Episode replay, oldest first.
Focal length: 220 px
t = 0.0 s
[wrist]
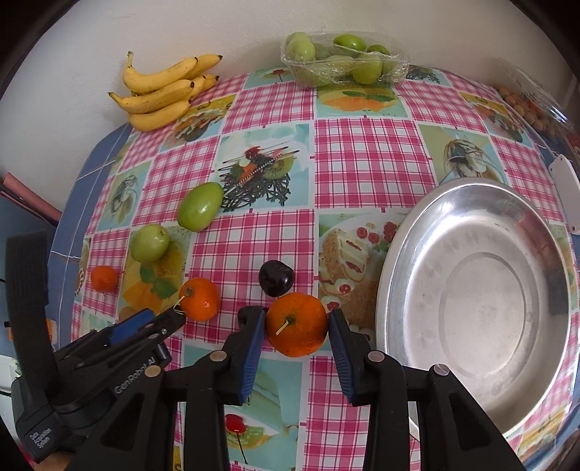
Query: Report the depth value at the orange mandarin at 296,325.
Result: approximately 118 millimeters
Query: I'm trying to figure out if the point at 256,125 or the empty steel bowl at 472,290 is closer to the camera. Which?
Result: the empty steel bowl at 472,290
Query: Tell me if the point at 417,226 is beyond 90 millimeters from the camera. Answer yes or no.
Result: yes
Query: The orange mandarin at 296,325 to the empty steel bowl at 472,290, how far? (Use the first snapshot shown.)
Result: approximately 156 millimeters
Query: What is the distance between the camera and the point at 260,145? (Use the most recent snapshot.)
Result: approximately 236 millimeters
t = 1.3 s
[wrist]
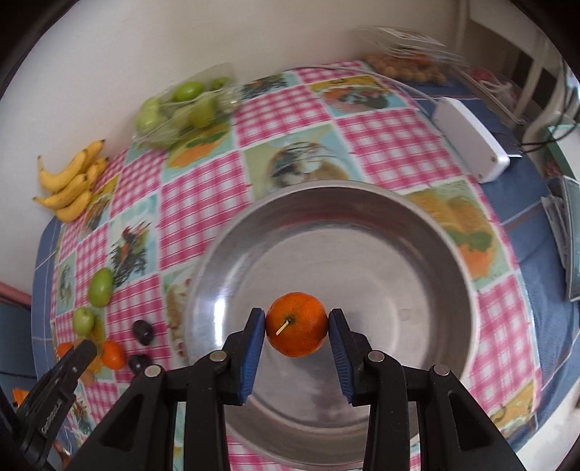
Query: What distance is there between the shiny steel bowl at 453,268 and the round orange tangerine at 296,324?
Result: approximately 129 millimeters
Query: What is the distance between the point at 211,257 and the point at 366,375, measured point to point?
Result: approximately 148 millimeters
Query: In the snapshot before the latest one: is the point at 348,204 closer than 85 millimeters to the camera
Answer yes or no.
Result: no
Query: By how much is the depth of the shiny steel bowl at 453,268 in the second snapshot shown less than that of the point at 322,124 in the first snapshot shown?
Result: 86 millimeters
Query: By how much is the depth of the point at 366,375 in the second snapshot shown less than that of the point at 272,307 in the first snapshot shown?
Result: 57 millimeters
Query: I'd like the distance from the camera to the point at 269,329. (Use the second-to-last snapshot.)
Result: approximately 124 millimeters
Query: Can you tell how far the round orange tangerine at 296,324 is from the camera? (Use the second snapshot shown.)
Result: approximately 117 millimeters
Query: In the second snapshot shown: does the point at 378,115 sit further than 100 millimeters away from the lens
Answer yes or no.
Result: yes
